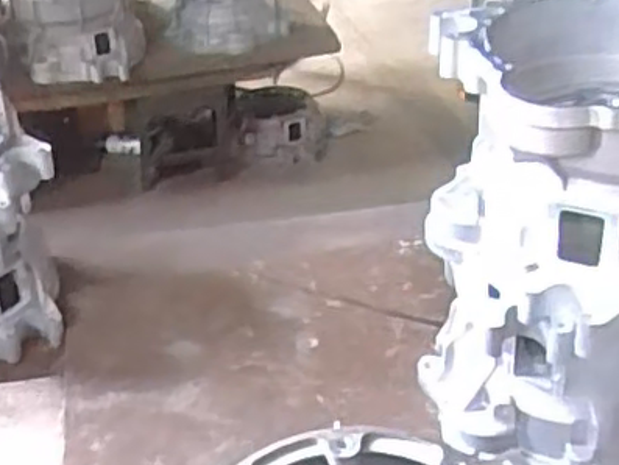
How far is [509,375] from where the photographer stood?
1116 mm

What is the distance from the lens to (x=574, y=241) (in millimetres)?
947

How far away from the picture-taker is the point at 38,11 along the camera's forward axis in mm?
2229

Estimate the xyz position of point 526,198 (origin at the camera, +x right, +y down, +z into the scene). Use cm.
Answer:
(22.3, -3.7, 97.2)

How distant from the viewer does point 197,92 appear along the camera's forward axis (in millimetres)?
2426

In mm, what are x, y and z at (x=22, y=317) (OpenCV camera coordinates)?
(-438, 129, 1359)

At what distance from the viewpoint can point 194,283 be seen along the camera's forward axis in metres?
1.473

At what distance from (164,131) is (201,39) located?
1.433ft

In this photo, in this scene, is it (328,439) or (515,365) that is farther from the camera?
(515,365)

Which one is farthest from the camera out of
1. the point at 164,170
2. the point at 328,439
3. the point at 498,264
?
the point at 164,170

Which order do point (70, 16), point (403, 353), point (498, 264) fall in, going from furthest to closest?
point (70, 16) → point (403, 353) → point (498, 264)

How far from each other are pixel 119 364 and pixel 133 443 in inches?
5.82

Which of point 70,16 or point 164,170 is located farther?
point 164,170

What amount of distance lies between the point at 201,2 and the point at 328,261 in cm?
120.1

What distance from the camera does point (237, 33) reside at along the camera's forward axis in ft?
7.930

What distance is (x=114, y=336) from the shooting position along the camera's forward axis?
4.452 ft

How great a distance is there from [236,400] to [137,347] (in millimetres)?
176

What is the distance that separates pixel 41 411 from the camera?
1241 mm

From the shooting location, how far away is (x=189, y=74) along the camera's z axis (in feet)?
7.961

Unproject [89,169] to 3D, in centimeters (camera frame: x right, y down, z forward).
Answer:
(-68.8, -19.6, 275.9)

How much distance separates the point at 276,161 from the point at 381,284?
1.337 meters

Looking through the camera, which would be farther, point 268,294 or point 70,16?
point 70,16

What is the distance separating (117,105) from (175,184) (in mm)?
386
